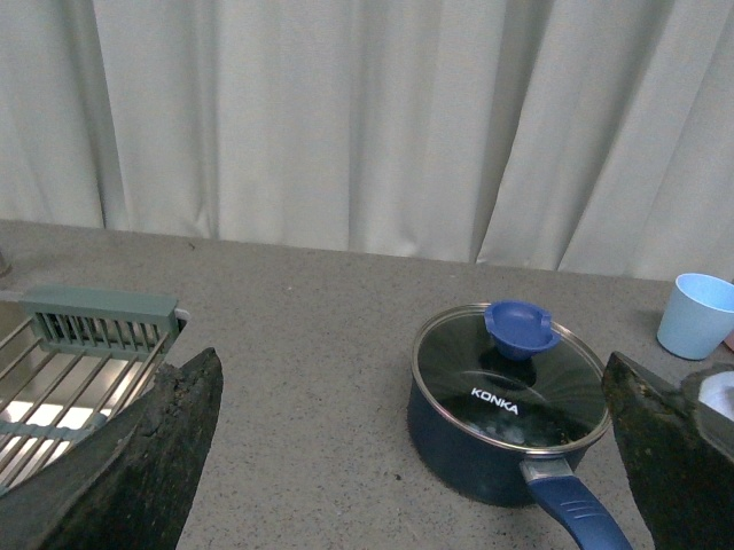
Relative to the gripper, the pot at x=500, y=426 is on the right.
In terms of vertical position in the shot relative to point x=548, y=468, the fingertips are further up.
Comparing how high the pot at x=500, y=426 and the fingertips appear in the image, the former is lower.
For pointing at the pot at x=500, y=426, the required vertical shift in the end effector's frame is down.
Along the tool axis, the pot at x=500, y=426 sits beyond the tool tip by 158 millimeters.
